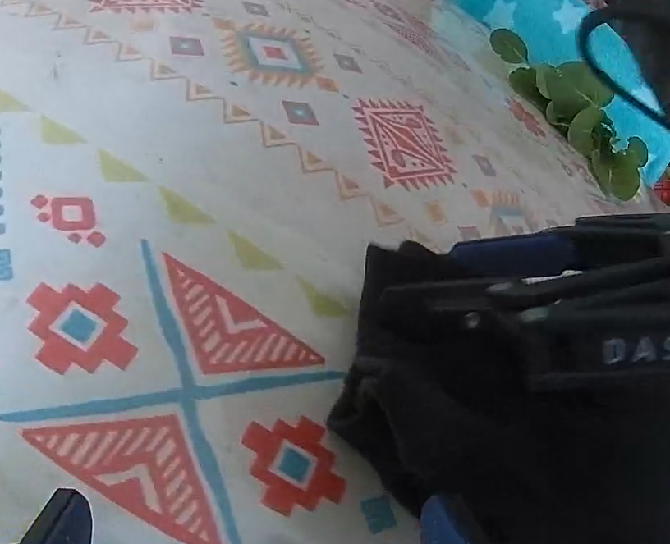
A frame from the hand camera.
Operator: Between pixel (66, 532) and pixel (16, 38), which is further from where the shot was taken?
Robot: Pixel (16, 38)
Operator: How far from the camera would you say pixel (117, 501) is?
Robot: 0.117 m
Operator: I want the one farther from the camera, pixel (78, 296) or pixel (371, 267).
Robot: Pixel (371, 267)
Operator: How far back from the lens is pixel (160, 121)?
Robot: 0.206 m
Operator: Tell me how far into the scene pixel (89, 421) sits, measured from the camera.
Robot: 0.125 m
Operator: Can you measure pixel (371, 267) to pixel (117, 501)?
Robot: 0.126 m
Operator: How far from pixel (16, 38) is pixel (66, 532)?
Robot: 0.230 m
